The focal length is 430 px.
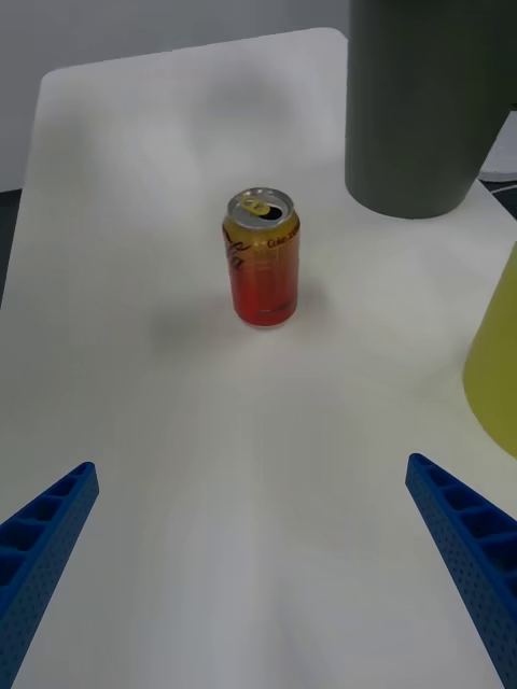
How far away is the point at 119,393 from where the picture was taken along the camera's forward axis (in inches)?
15.31

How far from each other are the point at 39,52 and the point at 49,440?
65.18 inches

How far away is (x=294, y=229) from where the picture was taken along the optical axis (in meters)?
0.34

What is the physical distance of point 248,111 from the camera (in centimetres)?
70.6

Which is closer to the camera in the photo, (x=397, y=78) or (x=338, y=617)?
(x=338, y=617)

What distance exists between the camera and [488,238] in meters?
0.49

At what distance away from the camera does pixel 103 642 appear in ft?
0.91

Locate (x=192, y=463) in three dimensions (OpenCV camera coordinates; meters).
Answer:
(-0.051, 0.095, 0.348)

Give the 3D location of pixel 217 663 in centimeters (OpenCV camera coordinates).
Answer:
(-2.4, 20.3, 26.9)

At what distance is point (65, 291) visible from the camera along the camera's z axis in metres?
0.47

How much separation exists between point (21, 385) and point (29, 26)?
1579 millimetres

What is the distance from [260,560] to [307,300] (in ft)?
0.84

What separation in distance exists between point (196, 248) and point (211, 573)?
34.9 centimetres

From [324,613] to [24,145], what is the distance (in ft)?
6.51

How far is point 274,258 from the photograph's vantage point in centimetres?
34.8

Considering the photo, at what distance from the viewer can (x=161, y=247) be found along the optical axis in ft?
1.67

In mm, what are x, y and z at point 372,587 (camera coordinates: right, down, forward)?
(82, 167, 292)

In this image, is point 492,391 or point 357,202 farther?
point 357,202

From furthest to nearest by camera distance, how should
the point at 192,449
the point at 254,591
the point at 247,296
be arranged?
the point at 247,296 → the point at 192,449 → the point at 254,591

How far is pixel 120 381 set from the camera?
1.302 ft

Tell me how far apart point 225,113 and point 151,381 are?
0.53m

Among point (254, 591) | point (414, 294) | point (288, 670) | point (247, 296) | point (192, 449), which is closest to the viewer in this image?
point (288, 670)

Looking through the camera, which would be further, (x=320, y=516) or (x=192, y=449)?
(x=192, y=449)
